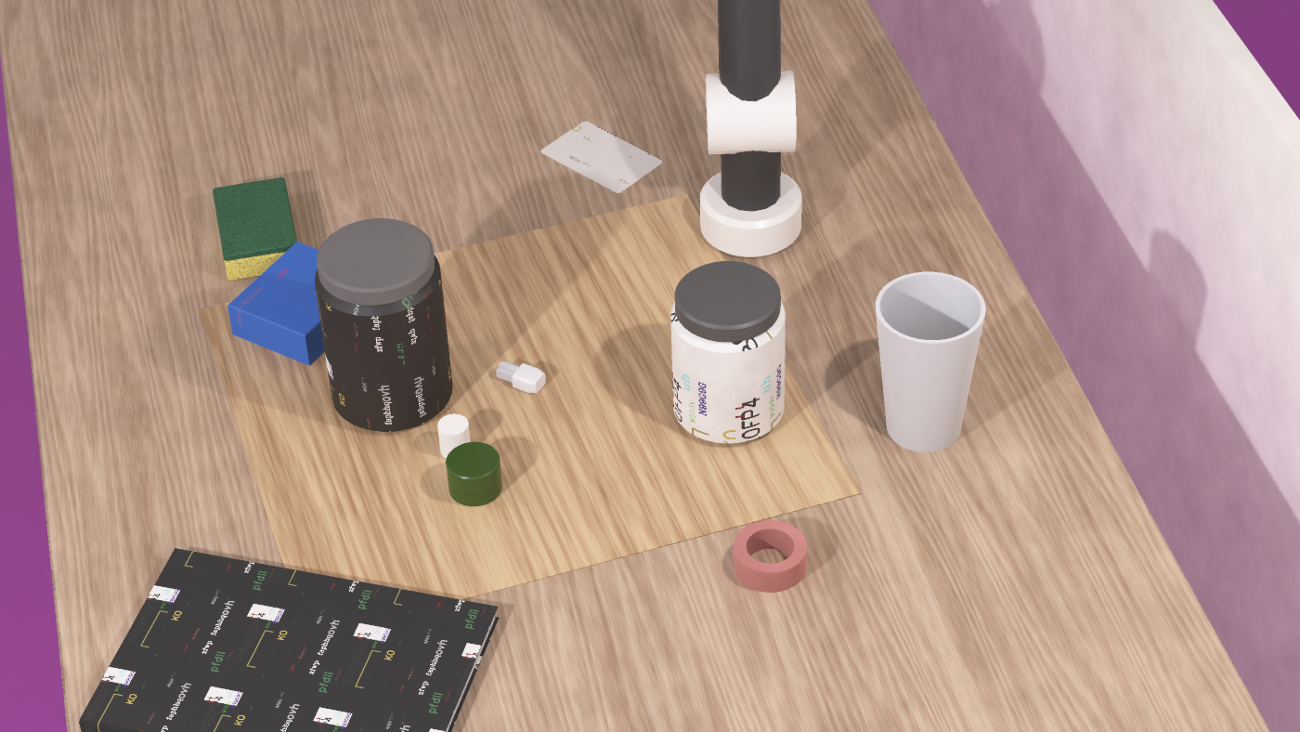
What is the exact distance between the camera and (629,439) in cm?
184.0

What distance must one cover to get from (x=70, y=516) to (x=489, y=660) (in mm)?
327

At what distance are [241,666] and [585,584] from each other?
9.13 inches

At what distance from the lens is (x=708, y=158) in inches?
81.94

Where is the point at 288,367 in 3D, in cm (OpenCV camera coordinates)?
(-26.4, 0.1, 190.7)

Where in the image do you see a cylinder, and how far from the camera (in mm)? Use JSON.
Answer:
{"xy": [474, 474], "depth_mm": 1778}

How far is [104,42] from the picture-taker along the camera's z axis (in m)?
2.23

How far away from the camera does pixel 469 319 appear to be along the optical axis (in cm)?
194.2

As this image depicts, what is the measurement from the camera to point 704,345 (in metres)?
1.77

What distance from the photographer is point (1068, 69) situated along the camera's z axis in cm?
218.9

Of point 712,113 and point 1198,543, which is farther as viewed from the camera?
point 1198,543

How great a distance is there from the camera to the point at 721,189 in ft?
6.54

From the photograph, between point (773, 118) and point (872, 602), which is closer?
point (872, 602)

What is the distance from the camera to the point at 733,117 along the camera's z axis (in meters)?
1.91

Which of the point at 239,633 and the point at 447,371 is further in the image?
the point at 447,371

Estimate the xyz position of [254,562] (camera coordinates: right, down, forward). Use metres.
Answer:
(-0.266, 0.132, 1.761)

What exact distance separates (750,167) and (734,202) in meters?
0.04

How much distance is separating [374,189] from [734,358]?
0.42 m
